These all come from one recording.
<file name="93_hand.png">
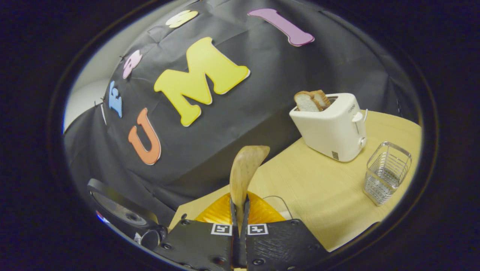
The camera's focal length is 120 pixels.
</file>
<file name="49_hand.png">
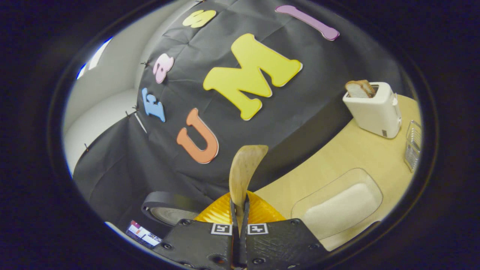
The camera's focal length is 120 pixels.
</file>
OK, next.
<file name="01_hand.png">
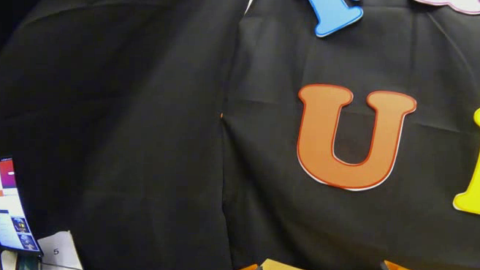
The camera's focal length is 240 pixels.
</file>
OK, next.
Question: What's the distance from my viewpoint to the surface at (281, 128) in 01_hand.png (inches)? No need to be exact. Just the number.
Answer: 27

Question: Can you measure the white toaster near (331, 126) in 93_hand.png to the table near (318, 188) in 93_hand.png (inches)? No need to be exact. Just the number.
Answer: 7

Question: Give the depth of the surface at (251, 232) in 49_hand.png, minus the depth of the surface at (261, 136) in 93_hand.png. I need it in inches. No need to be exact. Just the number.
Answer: -17

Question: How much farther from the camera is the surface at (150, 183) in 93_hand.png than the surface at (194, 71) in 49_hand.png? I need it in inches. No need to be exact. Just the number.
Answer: 9

